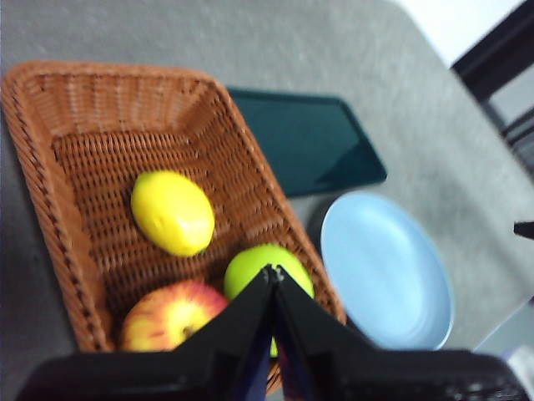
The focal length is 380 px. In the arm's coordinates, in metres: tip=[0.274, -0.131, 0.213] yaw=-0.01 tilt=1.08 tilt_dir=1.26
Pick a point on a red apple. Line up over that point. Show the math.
Red apple: at (171, 313)
Going straight down, the gripper lands at: (139, 387)
Error right in the image ≈ -0.004 m
Error up in the image ≈ 0.028 m
Image right, in the arm's axes = (cos(yaw), sin(yaw)) = (cos(-0.01), sin(-0.01)) = (1.000, -0.010)
Image up, in the arm's axes = (-sin(yaw), cos(yaw)) = (0.010, 1.000)
Move = error right * image right + error up * image up = -0.004 * (1.000, -0.010) + 0.028 * (0.010, 1.000) = (-0.004, 0.028) m
New position = tip + move = (0.274, -0.131) + (-0.004, 0.028) = (0.270, -0.103) m
Length of the move = sqrt((-0.004)^2 + 0.028^2) = 0.028 m
Lined up to begin with (within 0.02 m)? 0.028 >= 0.02, so no
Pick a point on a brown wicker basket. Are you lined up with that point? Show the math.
Brown wicker basket: at (93, 109)
Going straight down, the gripper lands at: (139, 387)
Error right in the image ≈ -0.092 m
Error up in the image ≈ 0.212 m
Image right, in the arm's axes = (cos(yaw), sin(yaw)) = (cos(-0.01), sin(-0.01)) = (1.000, -0.010)
Image up, in the arm's axes = (-sin(yaw), cos(yaw)) = (0.010, 1.000)
Move = error right * image right + error up * image up = -0.092 * (1.000, -0.010) + 0.212 * (0.010, 1.000) = (-0.090, 0.213) m
New position = tip + move = (0.274, -0.131) + (-0.090, 0.213) = (0.184, 0.082) m
Length of the move = sqrt((-0.090)^2 + 0.213^2) = 0.231 m
Lined up (within 0.02 m)? 0.231 >= 0.02, so no
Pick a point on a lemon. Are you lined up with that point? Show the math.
Lemon: at (173, 211)
Going straight down, the gripper lands at: (139, 387)
Error right in the image ≈ -0.012 m (measured parallel to the ground, though from here the point appears right of the landing spot)
Error up in the image ≈ 0.109 m
Image right, in the arm's axes = (cos(yaw), sin(yaw)) = (cos(-0.01), sin(-0.01)) = (1.000, -0.010)
Image up, in the arm's axes = (-sin(yaw), cos(yaw)) = (0.010, 1.000)
Move = error right * image right + error up * image up = -0.012 * (1.000, -0.010) + 0.109 * (0.010, 1.000) = (-0.011, 0.109) m
New position = tip + move = (0.274, -0.131) + (-0.011, 0.109) = (0.263, -0.022) m
Length of the move = sqrt((-0.011)^2 + 0.109^2) = 0.110 m
Lined up (within 0.02 m)? 0.110 >= 0.02, so no
